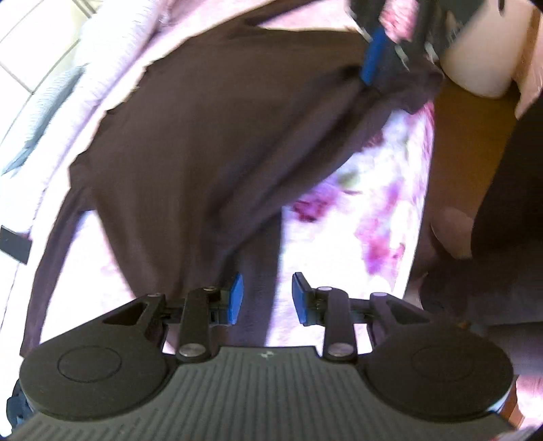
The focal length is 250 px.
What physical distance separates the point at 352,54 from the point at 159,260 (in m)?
0.35

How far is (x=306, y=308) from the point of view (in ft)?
0.34

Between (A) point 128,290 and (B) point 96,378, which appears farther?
(A) point 128,290

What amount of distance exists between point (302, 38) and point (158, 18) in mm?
758

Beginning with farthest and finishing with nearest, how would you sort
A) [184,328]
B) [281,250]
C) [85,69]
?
[85,69] → [281,250] → [184,328]

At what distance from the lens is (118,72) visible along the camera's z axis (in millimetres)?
609

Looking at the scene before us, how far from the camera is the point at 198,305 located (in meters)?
0.09

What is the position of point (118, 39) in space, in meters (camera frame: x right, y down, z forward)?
(-0.513, -0.624, 0.571)

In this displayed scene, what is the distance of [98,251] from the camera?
0.32m

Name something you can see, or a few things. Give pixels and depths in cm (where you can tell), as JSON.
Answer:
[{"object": "brown wooden floor", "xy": [472, 149], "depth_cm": 65.4}, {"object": "pink floral cover", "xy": [367, 204]}, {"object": "pale striped blanket", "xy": [102, 61], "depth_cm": 56.2}, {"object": "dark brown long-sleeved garment", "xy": [190, 142], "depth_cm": 29.6}]

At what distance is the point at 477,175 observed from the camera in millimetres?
621

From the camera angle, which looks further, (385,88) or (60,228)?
(60,228)

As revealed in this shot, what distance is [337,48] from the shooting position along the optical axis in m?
0.28

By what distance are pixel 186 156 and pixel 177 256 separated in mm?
123

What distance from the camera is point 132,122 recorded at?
0.42 meters

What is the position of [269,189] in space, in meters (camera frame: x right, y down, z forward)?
(0.000, -0.030, 0.229)

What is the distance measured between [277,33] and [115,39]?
656 millimetres

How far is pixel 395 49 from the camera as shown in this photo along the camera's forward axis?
0.616 feet
